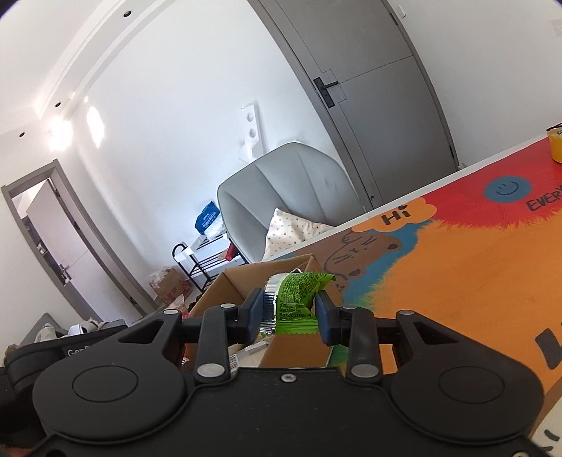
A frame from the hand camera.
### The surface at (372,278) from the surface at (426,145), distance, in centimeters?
177.6

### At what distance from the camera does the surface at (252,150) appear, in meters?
1.763

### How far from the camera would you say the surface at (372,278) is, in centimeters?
35.5

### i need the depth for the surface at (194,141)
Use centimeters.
189.6

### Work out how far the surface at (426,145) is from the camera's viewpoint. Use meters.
1.697

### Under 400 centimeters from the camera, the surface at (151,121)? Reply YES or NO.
YES

